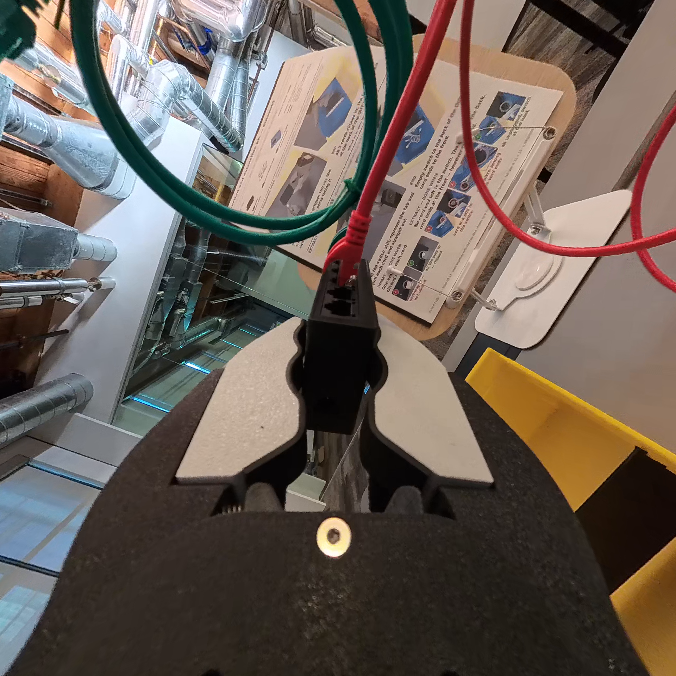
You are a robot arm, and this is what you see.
1. Where along the depth axis is the spot at (322,138), counting from the camera? Round it.
Approx. 40 cm.
2. Where along the depth axis is the spot at (133,213), counting from the camera? Round it.
Approx. 246 cm.
3. Where along the depth axis is the spot at (494,570), counting from the camera? Round it.
Approx. 5 cm.
4. Where along the depth axis is the spot at (73,367), counting from the camera? Round it.
Approx. 276 cm.
5. Where along the depth axis is the spot at (324,214), counting from the camera? Round it.
Approx. 14 cm.
6. Where along the depth axis is the spot at (515,417), counting from the camera? Round it.
Approx. 32 cm.
7. The spot at (594,473) is how far from the camera? Round it.
Approx. 25 cm.
8. Estimate how far the spot at (594,473) lies from the spot at (73,367) in the physical scene. Round it.
Approx. 376 cm.
